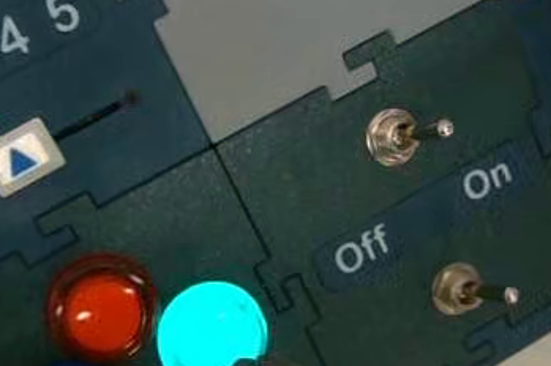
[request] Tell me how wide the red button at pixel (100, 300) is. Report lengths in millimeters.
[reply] Roughly 28 millimeters.
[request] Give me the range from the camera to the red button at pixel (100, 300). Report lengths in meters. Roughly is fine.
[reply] Estimated at 0.19 meters.
